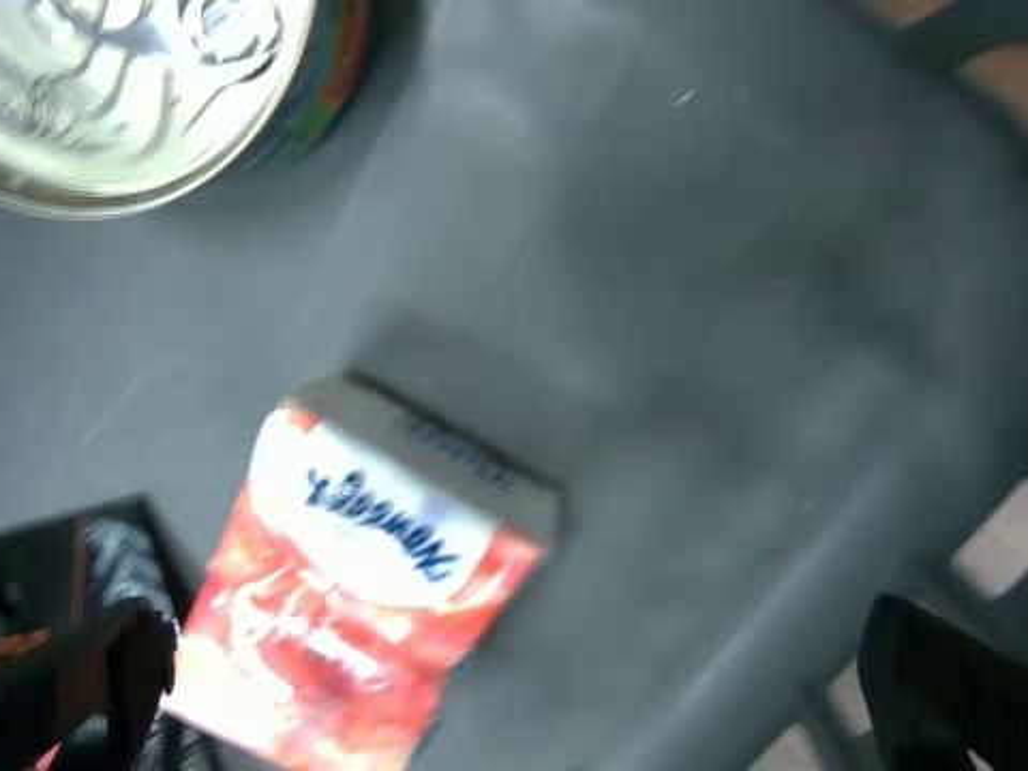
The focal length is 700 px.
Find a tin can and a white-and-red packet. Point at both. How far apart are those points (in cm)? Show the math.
Tin can: pixel (78, 106), depth ≈ 12.2 cm
White-and-red packet: pixel (388, 536), depth ≈ 12.5 cm
Gap across the image ≈ 9.5 cm
Depth gap = 12.5 - 12.2 = 0.3 cm
Straight-line distance = √(gap across the image² + depth gap²) = √(9.5² + 0.3²) = 9.5 cm
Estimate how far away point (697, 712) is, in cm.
16.3
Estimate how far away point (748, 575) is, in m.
0.152
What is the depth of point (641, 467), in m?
0.146
